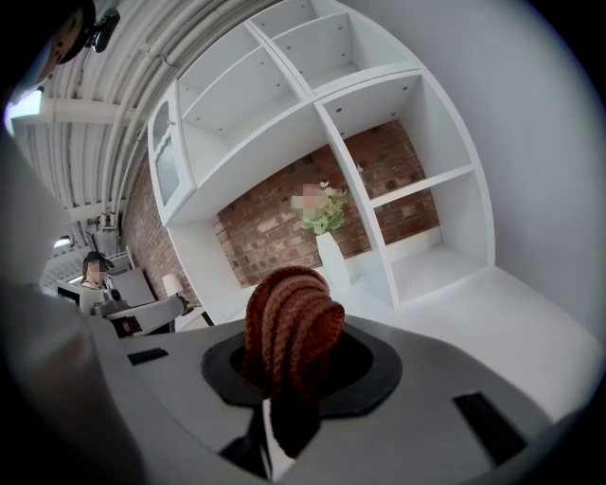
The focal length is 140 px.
Prompt: Is pixel (241, 259) out past 100 centimetres from the camera? Return a boolean.
Response: False

Prompt: How far from the camera would you say pixel (265, 272) is? Spell it out.
Response: Seventy-six centimetres

Prompt: Has pixel (235, 171) got more than 94 centimetres of space between it and the camera? Return a boolean.
Response: False

Prompt: Is the gap between the camera and pixel (178, 245) smaller than 40 centimetres? Return a boolean.
Response: False

Prompt: Next: pixel (214, 195) or pixel (412, 287), which is closer to the camera?
Response: Pixel (412, 287)

Prompt: How much is the distance from pixel (412, 287) to pixel (235, 171)? Spell it out.
Response: Sixty-two centimetres

